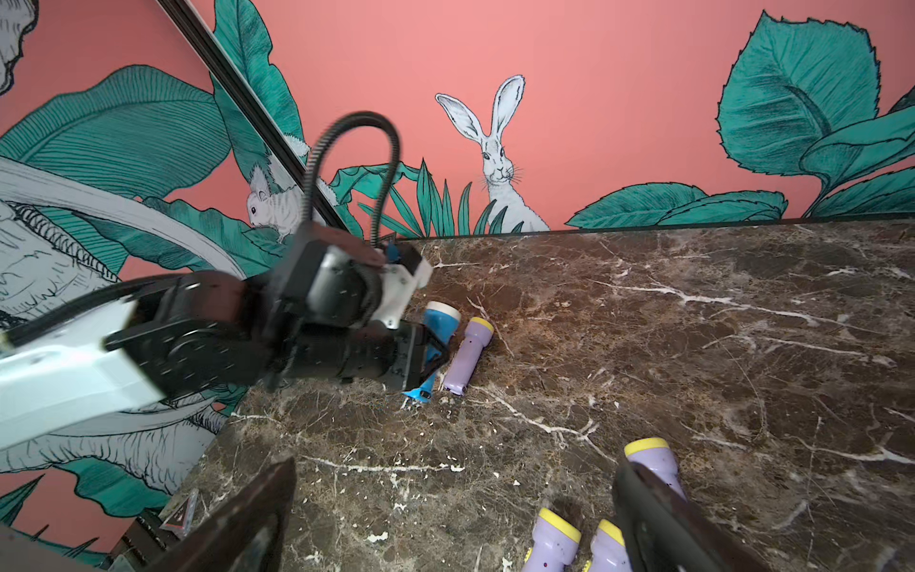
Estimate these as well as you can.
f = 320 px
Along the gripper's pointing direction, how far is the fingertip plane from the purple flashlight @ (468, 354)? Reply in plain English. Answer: The approach depth from the fingertips to the purple flashlight @ (468, 354) is about 0.36 metres.
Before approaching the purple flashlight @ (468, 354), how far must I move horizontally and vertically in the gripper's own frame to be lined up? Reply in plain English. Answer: The alignment correction needed for the purple flashlight @ (468, 354) in the tool frame is 0.02 metres right and 0.23 metres down.
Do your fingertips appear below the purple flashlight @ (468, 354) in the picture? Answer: Yes.
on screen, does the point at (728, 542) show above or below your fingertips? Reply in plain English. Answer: In the camera image, the point at (728, 542) is below the fingertips.
